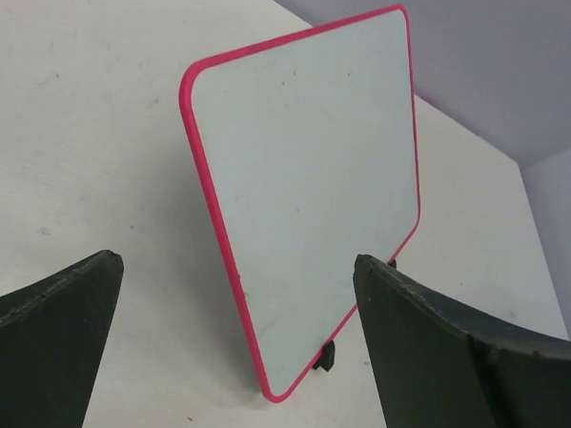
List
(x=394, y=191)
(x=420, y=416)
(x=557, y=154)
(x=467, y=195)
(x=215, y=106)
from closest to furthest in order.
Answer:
(x=420, y=416) < (x=215, y=106) < (x=394, y=191) < (x=467, y=195) < (x=557, y=154)

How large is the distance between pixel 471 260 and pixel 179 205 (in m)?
0.501

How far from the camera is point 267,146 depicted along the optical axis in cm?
29.7

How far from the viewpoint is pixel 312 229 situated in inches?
14.06

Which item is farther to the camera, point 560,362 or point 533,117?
point 533,117

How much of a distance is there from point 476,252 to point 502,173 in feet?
0.915

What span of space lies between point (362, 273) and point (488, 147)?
2.888ft

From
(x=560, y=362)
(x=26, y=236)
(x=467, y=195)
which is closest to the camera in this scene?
(x=560, y=362)

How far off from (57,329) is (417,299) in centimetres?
8.8

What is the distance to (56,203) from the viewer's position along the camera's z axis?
32.0cm

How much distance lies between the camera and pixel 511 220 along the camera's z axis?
32.80 inches

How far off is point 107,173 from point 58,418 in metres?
0.292

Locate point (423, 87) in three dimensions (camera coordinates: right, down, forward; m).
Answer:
(0.255, -0.236, 0.791)

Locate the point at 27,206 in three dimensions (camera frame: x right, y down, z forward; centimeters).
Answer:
(-20.3, -0.6, 30.5)

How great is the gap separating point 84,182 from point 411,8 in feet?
1.836

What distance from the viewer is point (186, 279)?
0.367 metres

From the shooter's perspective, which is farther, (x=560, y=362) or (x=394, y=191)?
(x=394, y=191)

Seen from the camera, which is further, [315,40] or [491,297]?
[491,297]

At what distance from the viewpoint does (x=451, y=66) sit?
0.748 meters

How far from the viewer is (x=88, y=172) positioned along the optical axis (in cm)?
34.6

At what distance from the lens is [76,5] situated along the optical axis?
0.403 meters

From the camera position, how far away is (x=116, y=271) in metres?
0.142

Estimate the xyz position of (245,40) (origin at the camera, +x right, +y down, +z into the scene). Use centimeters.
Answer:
(-5.4, -23.2, 54.8)
